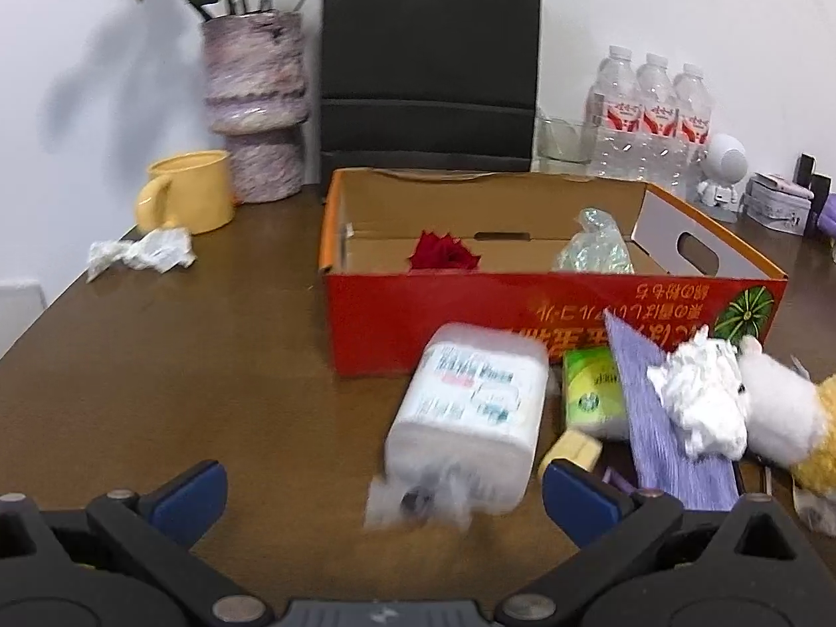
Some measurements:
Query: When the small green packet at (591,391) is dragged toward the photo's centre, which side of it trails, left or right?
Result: Right
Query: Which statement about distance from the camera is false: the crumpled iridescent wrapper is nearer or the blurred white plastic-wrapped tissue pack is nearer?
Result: The crumpled iridescent wrapper is nearer
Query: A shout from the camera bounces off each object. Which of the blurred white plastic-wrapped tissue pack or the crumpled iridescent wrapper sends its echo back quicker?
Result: The blurred white plastic-wrapped tissue pack
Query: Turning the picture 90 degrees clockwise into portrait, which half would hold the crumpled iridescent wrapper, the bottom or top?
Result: Bottom
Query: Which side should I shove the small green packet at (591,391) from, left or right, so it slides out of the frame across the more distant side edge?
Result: Right
